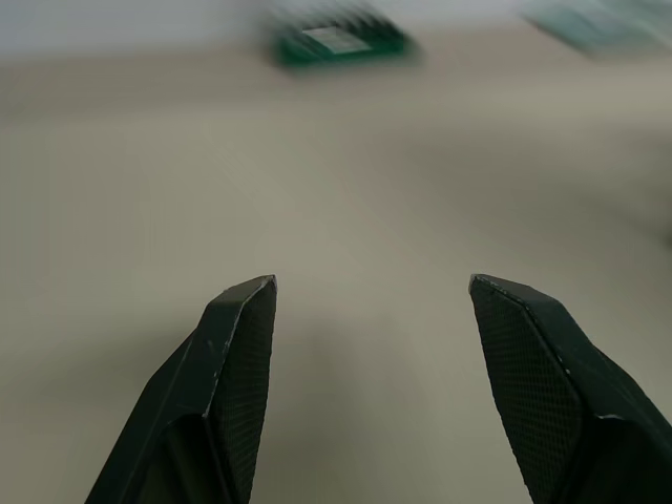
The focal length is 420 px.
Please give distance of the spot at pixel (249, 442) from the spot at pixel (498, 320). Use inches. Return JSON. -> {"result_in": 2.1}
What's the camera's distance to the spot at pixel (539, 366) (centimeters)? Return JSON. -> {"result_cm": 6.9}
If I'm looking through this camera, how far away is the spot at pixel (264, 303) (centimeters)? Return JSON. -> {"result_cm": 8.7}
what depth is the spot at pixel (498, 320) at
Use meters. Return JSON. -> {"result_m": 0.086}
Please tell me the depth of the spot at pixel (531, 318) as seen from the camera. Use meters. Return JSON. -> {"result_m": 0.072}
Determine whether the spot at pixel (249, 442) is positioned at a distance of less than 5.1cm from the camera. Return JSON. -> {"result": false}
